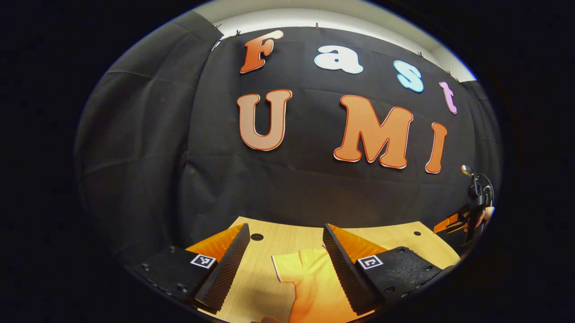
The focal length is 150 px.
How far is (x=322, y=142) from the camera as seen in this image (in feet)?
1.829

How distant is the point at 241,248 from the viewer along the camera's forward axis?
10.8 cm

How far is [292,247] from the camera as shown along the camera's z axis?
45.0 centimetres

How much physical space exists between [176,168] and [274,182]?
19.46 inches

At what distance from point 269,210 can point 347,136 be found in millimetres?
539

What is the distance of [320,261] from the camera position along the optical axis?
1.224 ft

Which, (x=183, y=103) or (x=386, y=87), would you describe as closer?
(x=386, y=87)

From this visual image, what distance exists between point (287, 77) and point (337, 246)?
64.2cm

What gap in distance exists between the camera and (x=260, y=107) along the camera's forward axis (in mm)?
578

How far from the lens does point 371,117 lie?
47.3 cm

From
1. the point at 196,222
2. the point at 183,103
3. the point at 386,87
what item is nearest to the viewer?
the point at 386,87

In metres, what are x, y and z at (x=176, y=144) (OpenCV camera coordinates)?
(-0.526, -0.106, 0.523)

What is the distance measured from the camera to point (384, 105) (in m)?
0.443

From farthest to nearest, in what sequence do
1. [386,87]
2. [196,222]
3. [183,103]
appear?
[196,222] → [183,103] → [386,87]

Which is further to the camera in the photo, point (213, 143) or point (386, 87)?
point (213, 143)

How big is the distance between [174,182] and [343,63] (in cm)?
98.5

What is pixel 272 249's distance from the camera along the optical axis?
43.3cm

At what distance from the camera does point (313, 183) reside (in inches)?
24.32

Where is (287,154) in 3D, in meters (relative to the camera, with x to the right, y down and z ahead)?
(0.000, -0.050, 0.603)

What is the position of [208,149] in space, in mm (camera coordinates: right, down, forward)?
(-380, -83, 609)

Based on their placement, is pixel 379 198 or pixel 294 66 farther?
pixel 379 198

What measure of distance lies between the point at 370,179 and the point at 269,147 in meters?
0.475

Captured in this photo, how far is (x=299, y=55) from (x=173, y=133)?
693 millimetres
